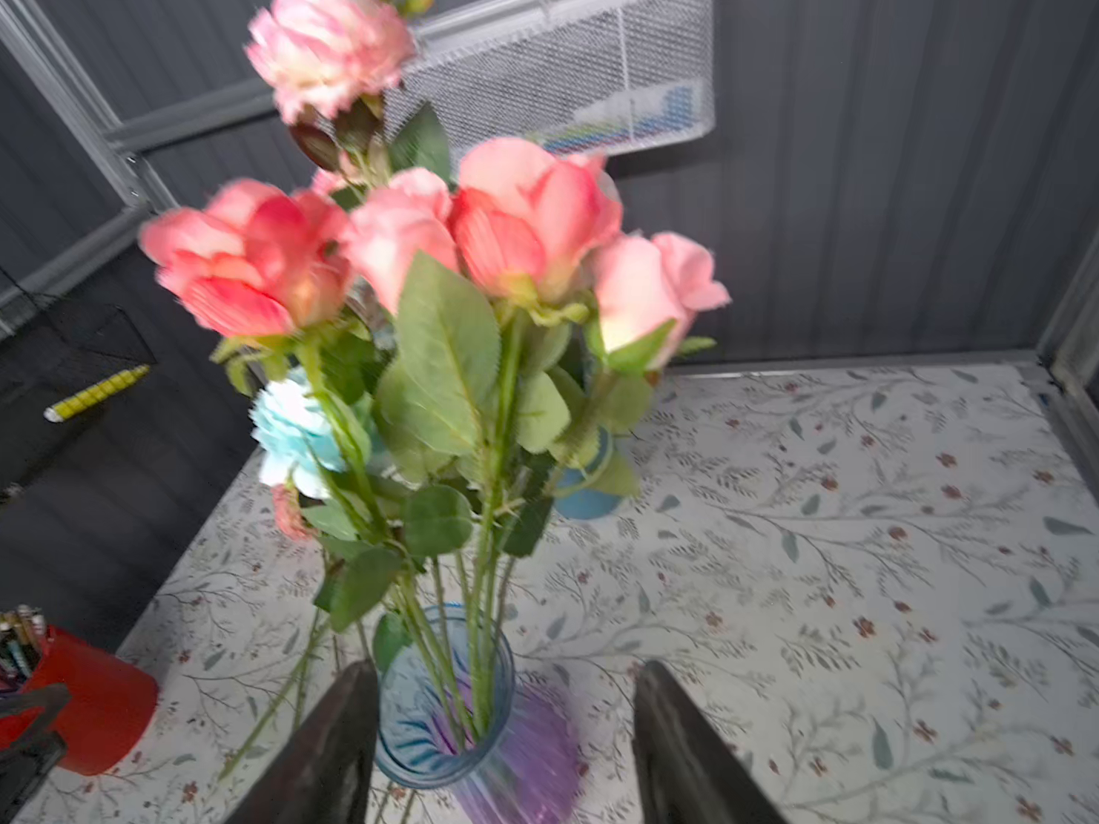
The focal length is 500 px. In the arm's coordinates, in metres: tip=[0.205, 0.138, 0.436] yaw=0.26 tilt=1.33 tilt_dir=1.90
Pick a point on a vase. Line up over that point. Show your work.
Vase: at (509, 778)
Spot straight below the gripper: below the image
Gap right in the image ≈ -0.085 m
Gap up in the image ≈ 0.062 m
Image right, in the arm's axes = (cos(yaw), sin(yaw)) = (cos(0.26), sin(0.26)) = (0.966, 0.257)
Image up, in the arm's axes = (-sin(yaw), cos(yaw)) = (-0.257, 0.966)
Move = gap right · image right + gap up · image up = -0.085 · (0.966, 0.257) + 0.062 · (-0.257, 0.966) = (-0.098, 0.038) m
Goal = tip + move = (0.205, 0.138) + (-0.098, 0.038) = (0.107, 0.176) m
Length of the move = √((-0.098)² + 0.038²) = 0.105 m
Already lined up (within 0.02 m)? 0.105 ≥ 0.02, so no
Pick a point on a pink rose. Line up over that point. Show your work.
Pink rose: at (331, 46)
Spot straight below the gripper: below the image
Gap right in the image ≈ -0.046 m
Gap up in the image ≈ 0.211 m
Image right, in the arm's axes = (cos(yaw), sin(yaw)) = (cos(0.26), sin(0.26)) = (0.966, 0.257)
Image up, in the arm's axes = (-sin(yaw), cos(yaw)) = (-0.257, 0.966)
Move = gap right · image right + gap up · image up = -0.046 · (0.966, 0.257) + 0.211 · (-0.257, 0.966) = (-0.099, 0.192) m
Goal = tip + move = (0.205, 0.138) + (-0.099, 0.192) = (0.106, 0.330) m
Length of the move = √((-0.099)² + 0.192²) = 0.216 m
Already lined up (within 0.02 m)? 0.216 ≥ 0.02, so no
